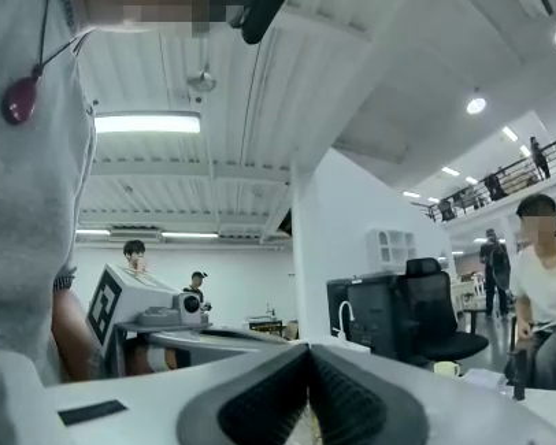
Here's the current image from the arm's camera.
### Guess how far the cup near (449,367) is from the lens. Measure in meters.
The camera is 0.52 m from the cup near (449,367).

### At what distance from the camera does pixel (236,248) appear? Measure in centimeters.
It's about 492 cm away.

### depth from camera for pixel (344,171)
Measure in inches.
Roughly 142 in from the viewpoint.

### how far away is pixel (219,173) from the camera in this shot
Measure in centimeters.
Around 265 cm.

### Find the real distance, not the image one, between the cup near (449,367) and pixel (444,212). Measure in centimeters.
I get 698 cm.

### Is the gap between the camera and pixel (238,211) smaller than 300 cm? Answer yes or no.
No.

